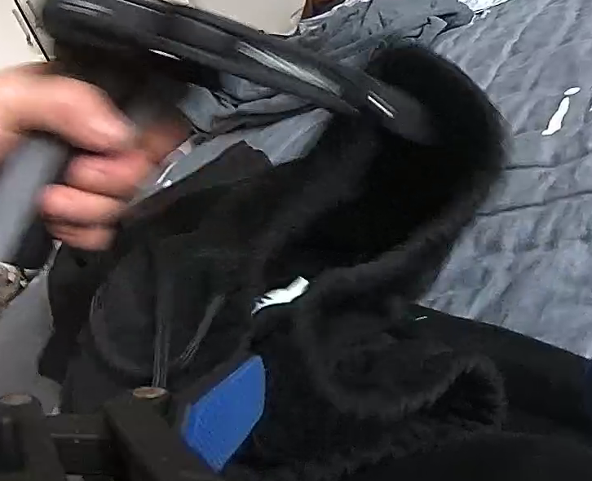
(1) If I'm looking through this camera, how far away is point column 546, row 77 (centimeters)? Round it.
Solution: approximately 48 cm
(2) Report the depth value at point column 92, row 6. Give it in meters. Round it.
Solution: approximately 0.21 m
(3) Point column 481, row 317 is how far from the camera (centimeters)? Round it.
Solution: approximately 29 cm
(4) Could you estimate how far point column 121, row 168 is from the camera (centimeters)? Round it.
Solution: approximately 25 cm
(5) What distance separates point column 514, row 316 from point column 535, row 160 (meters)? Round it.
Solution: approximately 0.15 m
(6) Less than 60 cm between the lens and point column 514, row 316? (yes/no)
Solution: yes
